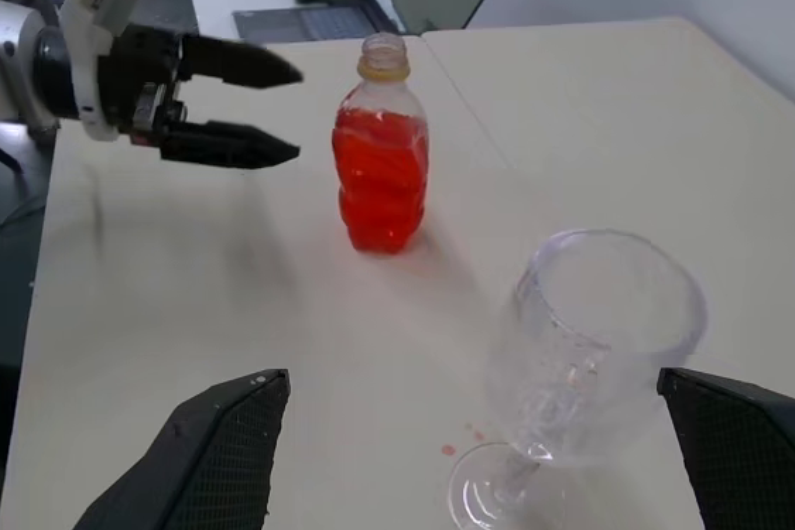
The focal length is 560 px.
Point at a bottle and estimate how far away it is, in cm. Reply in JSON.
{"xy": [379, 137], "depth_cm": 34.7}
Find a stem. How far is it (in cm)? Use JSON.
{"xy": [511, 484], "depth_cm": 32.1}
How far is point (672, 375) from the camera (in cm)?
10.2
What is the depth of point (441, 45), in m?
0.658
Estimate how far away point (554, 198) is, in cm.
49.8
